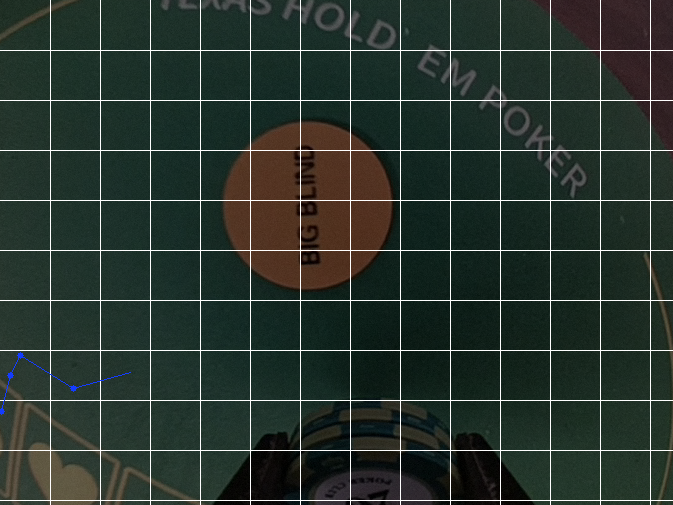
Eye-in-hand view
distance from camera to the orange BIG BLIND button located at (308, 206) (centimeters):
12
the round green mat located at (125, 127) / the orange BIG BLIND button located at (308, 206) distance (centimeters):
7
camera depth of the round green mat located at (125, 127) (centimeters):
12
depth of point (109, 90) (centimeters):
12
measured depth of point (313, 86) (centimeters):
12
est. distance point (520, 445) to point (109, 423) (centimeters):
14
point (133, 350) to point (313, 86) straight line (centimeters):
10
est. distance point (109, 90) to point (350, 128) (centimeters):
8
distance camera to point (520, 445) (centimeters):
13
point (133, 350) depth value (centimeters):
12
